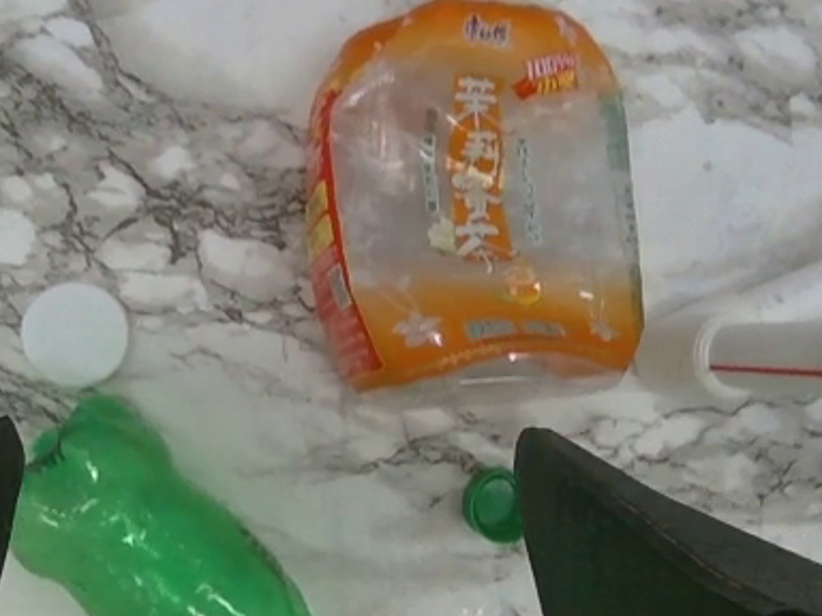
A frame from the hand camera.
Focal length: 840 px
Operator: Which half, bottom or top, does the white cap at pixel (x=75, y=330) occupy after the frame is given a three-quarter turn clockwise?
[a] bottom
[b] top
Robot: a
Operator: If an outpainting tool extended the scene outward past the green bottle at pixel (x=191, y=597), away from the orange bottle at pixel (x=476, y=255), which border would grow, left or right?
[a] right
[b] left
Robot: b
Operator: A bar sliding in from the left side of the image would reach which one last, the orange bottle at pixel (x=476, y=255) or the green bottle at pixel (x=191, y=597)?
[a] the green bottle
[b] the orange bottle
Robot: b
